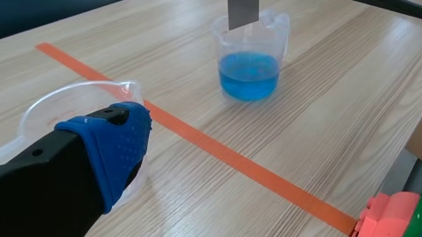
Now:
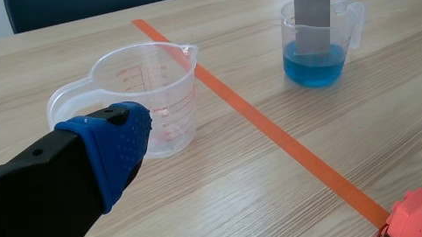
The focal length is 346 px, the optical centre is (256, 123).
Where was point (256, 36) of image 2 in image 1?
[181, 51]
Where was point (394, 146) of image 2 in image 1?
[340, 150]
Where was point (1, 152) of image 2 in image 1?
out of view
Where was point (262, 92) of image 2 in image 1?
[204, 113]
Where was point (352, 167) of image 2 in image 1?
[309, 179]
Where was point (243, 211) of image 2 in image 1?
out of view
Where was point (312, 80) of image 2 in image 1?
[251, 94]
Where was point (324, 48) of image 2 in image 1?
[260, 61]
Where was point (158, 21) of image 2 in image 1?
[68, 43]
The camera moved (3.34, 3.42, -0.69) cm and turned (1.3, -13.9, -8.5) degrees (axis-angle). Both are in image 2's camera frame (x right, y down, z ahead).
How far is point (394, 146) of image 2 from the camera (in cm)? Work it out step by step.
Match in image 1: (340, 150)
Lens distortion: small
With the camera's turn undone = (340, 150) rotated by (-1.3, 13.9, 8.5) degrees = (430, 181)
Disparity in x = 430 - 394 = 36 px
Pixels from centre = 430 - 256 = 174 px
Depth = (focal length * move right - pixels from centre * move ahead) / disparity = (346 * 3.34 - 174 * (-0.69)) / 36 = (1155.64 - (-120.06)) / 36 = 1275.7 / 36 = 35.4 cm
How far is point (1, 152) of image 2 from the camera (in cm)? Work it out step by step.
Match in image 1: out of view, so can't triangulate
Estimated depth ≈ 33.9 cm
